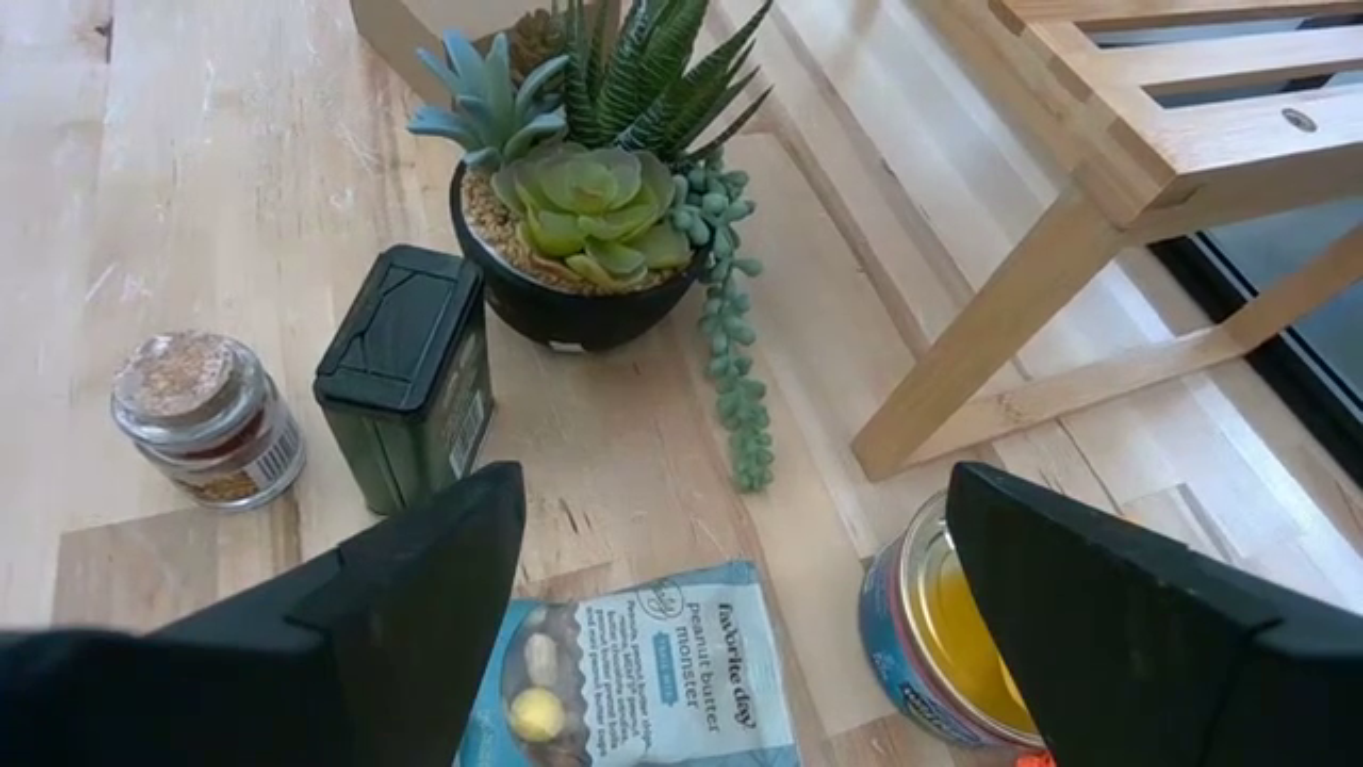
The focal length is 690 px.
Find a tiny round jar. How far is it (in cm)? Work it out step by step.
Pixel: (203, 416)
Endpoints: (141, 347), (283, 488)
Apparent span = √((283 − 141)² + (488 − 347)²) = 200 px
True span ≈ 6.4 cm
Depth = focal length × true span ÷ apparent span = 690 × 6.4 ÷ 200 = 22.1 cm
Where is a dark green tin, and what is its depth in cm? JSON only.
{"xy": [405, 373], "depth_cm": 18.8}
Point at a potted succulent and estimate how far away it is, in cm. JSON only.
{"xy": [586, 182], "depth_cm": 24.3}
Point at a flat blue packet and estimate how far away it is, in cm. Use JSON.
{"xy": [637, 682], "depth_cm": 21.3}
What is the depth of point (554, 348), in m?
0.299
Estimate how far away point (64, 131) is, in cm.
31.1
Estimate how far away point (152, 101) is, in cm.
33.0
